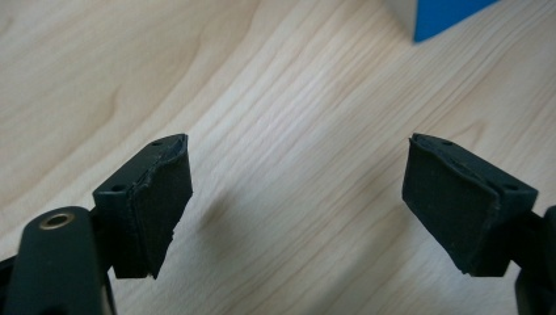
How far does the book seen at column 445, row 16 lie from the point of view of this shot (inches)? Looks like 5.3 in.
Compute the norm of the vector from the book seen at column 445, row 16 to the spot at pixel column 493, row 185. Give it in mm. About 110 mm.
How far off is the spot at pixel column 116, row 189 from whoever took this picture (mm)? Roughly 64 mm from the viewpoint.
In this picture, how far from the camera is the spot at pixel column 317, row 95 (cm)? The depth is 12.9 cm.
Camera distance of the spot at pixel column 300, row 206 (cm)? Its depth is about 10.9 cm.
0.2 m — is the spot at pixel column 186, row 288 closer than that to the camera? Yes
